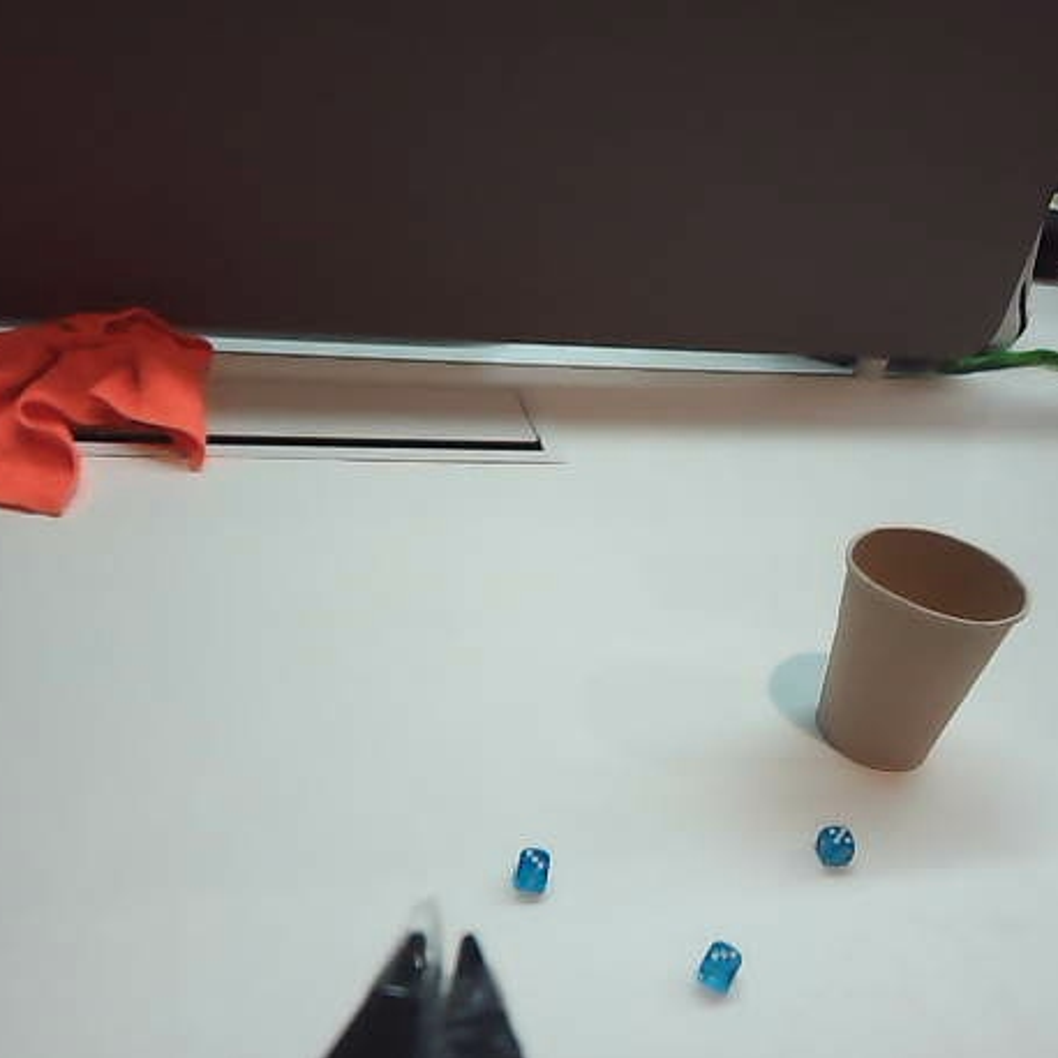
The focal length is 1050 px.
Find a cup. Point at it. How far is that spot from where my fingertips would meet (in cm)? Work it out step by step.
Where the fingertips would meet: pixel (436, 977), depth ~ 9.5 cm
Cup: pixel (906, 617), depth ~ 43.4 cm
Forward = object depth - fingertip depth = 43.4 - 9.5 = 33.9 cm
Right of the fingertips ~ 16.1 cm
Down from the fingertips ~ -1.3 cm
Distance = sqrt(forward**2 + right**2 + down**2) = sqrt(33.9**2 + 16.1**2 + (-1.3)**2) = 37.6 cm
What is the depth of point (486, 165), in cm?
70.5
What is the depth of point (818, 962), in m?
0.389
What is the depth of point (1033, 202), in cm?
81.6
